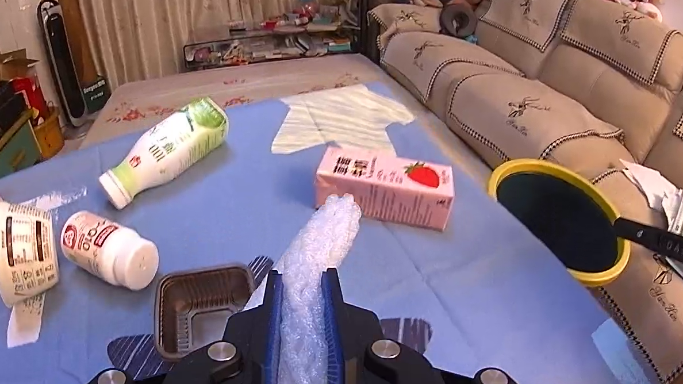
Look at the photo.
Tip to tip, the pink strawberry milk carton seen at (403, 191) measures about 11.8 cm.
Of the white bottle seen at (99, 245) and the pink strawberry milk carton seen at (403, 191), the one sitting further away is the pink strawberry milk carton.
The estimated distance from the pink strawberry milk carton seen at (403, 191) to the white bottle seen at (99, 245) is 24.5 cm.
